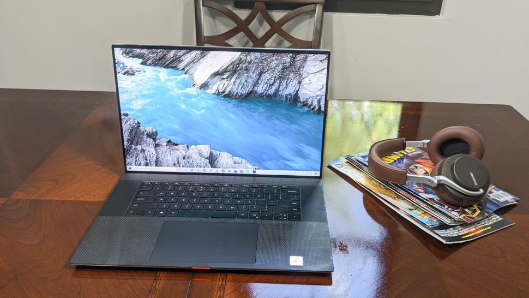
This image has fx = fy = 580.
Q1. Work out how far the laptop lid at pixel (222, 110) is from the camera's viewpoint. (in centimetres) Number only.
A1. 99.6

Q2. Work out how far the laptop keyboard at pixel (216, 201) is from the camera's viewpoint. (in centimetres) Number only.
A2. 97.6

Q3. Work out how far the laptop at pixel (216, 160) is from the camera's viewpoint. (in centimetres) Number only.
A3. 102.4

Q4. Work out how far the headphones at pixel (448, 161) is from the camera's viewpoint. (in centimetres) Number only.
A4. 97.1

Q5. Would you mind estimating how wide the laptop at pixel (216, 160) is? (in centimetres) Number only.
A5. 43.5

